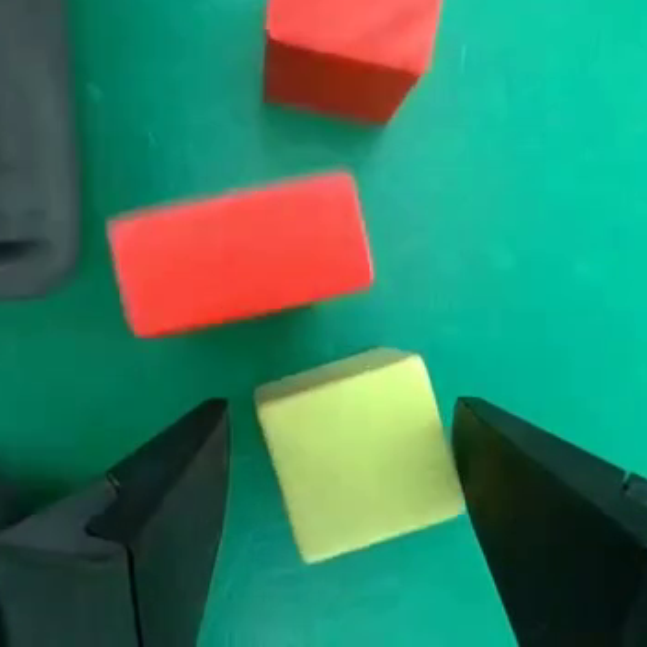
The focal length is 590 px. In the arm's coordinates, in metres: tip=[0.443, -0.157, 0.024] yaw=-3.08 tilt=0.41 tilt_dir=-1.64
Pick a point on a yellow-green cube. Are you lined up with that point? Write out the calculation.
Yellow-green cube: at (357, 453)
Spot straight below the gripper: (344, 421)
Error right in the image ~ 0.001 m
Error up in the image ~ -0.004 m
Image right, in the arm's axes = (cos(yaw), sin(yaw)) = (cos(-3.08), sin(-3.08)) = (-0.998, -0.062)
Image up, in the arm's axes = (-sin(yaw), cos(yaw)) = (0.062, -0.998)
Move = error right * image right + error up * image up = 0.001 * (-0.998, -0.062) + (-0.004) * (0.062, -0.998) = (-0.001, 0.004) m
Goal = tip + move = (0.443, -0.157) + (-0.001, 0.004) = (0.442, -0.153) m
Length of the move = sqrt((-0.001)**2 + 0.004**2) = 0.004 m
Lined up (within 0.02 m)? 0.004 < 0.02, so yes
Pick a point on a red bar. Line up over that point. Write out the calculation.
Red bar: at (241, 252)
Spot straight below the gripper: (344, 421)
Error right in the image ~ -0.018 m
Error up in the image ~ 0.024 m
Image right, in the arm's axes = (cos(yaw), sin(yaw)) = (cos(-3.08), sin(-3.08)) = (-0.998, -0.062)
Image up, in the arm's axes = (-sin(yaw), cos(yaw)) = (0.062, -0.998)
Move = error right * image right + error up * image up = -0.018 * (-0.998, -0.062) + 0.024 * (0.062, -0.998) = (0.019, -0.023) m
Goal = tip + move = (0.443, -0.157) + (0.019, -0.023) = (0.462, -0.180) m
Length of the move = sqrt(0.019**2 + (-0.023)**2) = 0.030 m
Lined up already (within 0.02 m)? 0.030 >= 0.02, so no
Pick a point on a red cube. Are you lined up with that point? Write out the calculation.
Red cube: at (350, 52)
Spot straight below the gripper: (344, 421)
Error right in the image ~ -0.001 m
Error up in the image ~ 0.063 m
Image right, in the arm's axes = (cos(yaw), sin(yaw)) = (cos(-3.08), sin(-3.08)) = (-0.998, -0.062)
Image up, in the arm's axes = (-sin(yaw), cos(yaw)) = (0.062, -0.998)
Move = error right * image right + error up * image up = -0.001 * (-0.998, -0.062) + 0.063 * (0.062, -0.998) = (0.005, -0.063) m
Goal = tip + move = (0.443, -0.157) + (0.005, -0.063) = (0.448, -0.220) m
Length of the move = sqrt(0.005**2 + (-0.063)**2) = 0.063 m
Lined up (within 0.02 m)? 0.063 >= 0.02, so no
